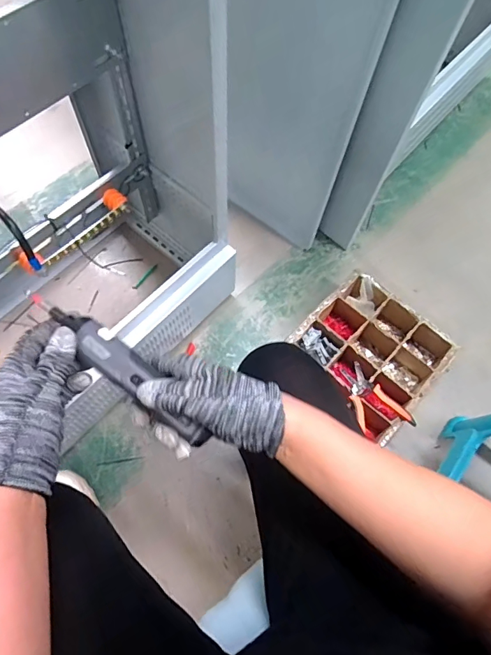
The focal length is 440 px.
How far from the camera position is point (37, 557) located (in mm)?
321

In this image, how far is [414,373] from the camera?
0.935 meters

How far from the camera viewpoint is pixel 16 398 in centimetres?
33.6

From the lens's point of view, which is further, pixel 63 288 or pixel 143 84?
pixel 63 288

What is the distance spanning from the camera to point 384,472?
347mm

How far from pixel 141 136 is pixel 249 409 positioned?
0.668 meters

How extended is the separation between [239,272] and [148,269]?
0.745 ft

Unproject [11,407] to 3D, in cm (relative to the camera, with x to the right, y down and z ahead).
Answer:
(-17.6, 6.0, 33.3)

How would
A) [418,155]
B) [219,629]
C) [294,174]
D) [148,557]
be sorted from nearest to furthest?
[219,629], [148,557], [294,174], [418,155]

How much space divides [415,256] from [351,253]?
22.1 centimetres

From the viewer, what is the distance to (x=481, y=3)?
49.82 inches

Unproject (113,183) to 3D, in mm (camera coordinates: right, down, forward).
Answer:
(-250, -272, 838)

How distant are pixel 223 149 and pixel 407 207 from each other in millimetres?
728

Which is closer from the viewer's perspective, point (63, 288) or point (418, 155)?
point (63, 288)

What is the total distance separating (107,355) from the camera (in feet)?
1.247

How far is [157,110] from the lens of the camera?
2.489ft

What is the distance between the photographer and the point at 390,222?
1.175m

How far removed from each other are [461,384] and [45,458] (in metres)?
0.903

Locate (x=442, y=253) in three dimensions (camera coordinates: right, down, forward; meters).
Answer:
(0.529, -0.198, 1.189)

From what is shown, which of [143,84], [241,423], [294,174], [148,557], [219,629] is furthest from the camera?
[294,174]

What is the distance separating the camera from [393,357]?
942mm

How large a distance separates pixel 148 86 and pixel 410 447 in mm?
827
